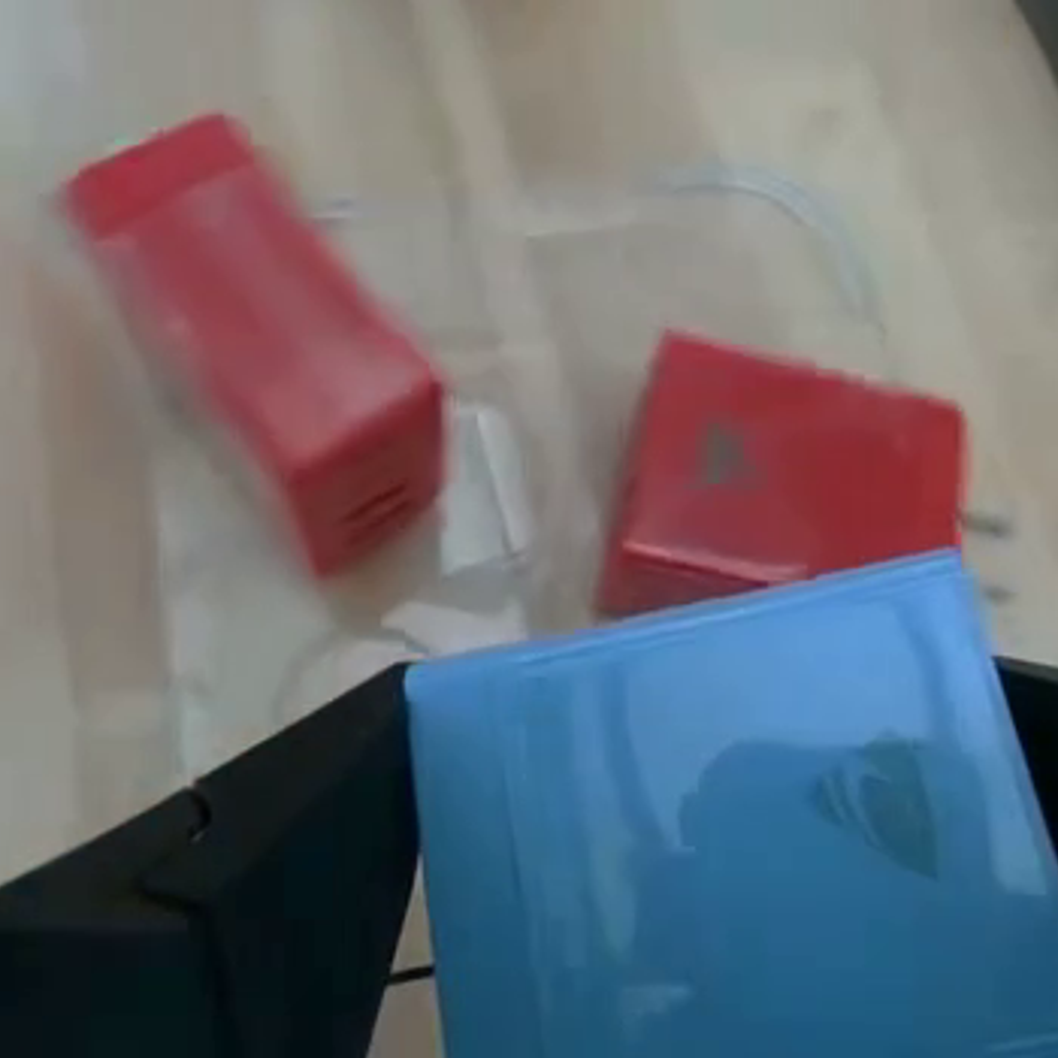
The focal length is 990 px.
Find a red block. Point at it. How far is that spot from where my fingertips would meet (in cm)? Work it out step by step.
Where the fingertips would meet: at (713, 710), depth ≈ 10.9 cm
Red block: at (243, 297), depth ≈ 13.4 cm
Forward = object depth − fingertip depth = 13.4 − 10.9 = 2.5 cm
Right of the fingertips ≈ -6.2 cm
Down from the fingertips ≈ -5.2 cm
Total distance = √(forward² + right² + down²) = √(2.5² + (-6.2)² + (-5.2)²) = 8.5 cm
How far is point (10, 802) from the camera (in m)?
0.152
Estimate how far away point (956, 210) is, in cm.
22.7
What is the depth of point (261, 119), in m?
0.200
